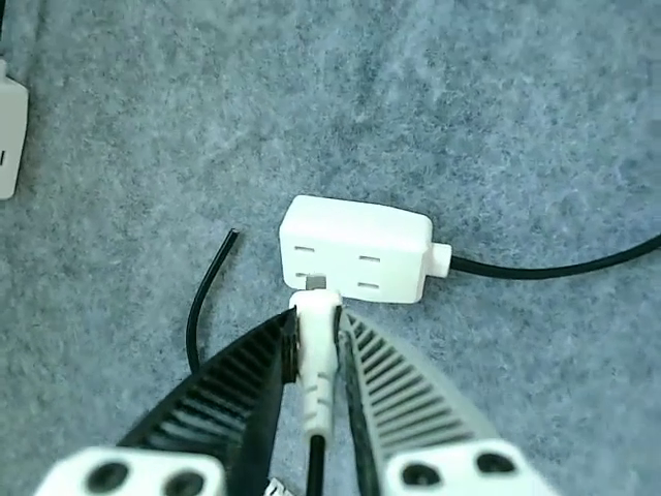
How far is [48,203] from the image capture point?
0.204m

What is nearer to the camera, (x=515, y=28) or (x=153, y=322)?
(x=515, y=28)

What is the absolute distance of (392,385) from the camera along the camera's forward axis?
0.096 m

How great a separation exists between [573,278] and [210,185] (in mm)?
138

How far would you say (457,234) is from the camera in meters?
0.167

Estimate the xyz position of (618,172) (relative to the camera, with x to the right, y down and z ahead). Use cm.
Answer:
(9.3, -2.5, 15.1)

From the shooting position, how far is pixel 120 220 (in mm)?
197

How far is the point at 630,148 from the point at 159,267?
0.179 meters

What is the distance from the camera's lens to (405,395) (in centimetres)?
9.2

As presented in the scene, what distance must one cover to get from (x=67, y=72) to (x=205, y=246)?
87 millimetres

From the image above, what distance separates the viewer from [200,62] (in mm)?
172

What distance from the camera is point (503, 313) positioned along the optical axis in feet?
0.560

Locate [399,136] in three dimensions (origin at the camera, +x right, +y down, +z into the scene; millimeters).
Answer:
(24, -39, 163)

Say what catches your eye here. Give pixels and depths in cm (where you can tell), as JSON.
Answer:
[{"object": "white outlet block", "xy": [355, 252], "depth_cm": 14.2}, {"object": "white two-prong plug", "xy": [316, 346]}]

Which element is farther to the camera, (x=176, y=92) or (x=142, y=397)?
(x=142, y=397)

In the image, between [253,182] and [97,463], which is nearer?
[97,463]

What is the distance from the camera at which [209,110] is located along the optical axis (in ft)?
0.577

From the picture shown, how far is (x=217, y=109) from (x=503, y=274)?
119 millimetres
